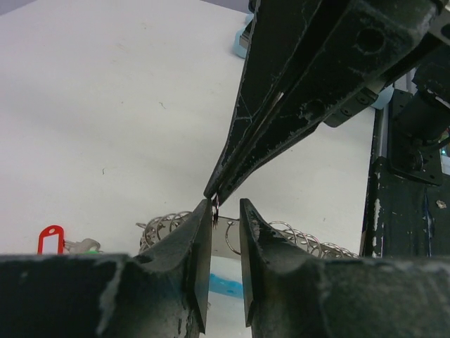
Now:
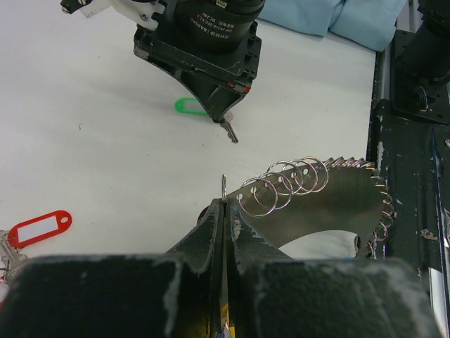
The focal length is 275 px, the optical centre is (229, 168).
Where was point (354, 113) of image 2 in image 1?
[354, 168]
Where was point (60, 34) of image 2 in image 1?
[88, 77]
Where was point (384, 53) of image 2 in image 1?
[383, 111]
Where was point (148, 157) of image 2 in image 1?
[165, 204]
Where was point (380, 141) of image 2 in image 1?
[377, 199]
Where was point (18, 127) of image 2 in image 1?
[47, 168]
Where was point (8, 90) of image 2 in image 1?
[39, 131]
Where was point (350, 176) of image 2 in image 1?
moved
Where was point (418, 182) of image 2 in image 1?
[411, 240]
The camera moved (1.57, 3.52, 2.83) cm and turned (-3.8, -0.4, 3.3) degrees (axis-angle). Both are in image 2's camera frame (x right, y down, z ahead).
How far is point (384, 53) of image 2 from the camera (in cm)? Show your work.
In image 1: (383, 111)
Lens distortion: small
Without the rotation = (383, 111) rotated by (3.8, 0.4, -3.3) degrees = (384, 82)
Shift in y = 82 - 53 = 29 px
Pixels from centre = 82 - 168 = -86 px
Depth = (focal length * move down - pixels from centre * move ahead) / shift = (275 * 3.52 - (-86) * 2.83) / 29 = (968 - (-243.38)) / 29 = 1211.38 / 29 = 41.8 cm
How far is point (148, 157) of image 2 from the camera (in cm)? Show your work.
In image 1: (165, 204)
Lens distortion: small
Without the rotation = (165, 204) rotated by (3.8, 0.4, -3.3) degrees = (169, 189)
Shift in y = 189 - 157 = 32 px
Pixels from centre = 189 - 168 = 21 px
Depth = (focal length * move down - pixels from centre * move ahead) / shift = (275 * 3.52 - 21 * 2.83) / 32 = (968 - 59.43) / 32 = 908.57 / 32 = 28.4 cm
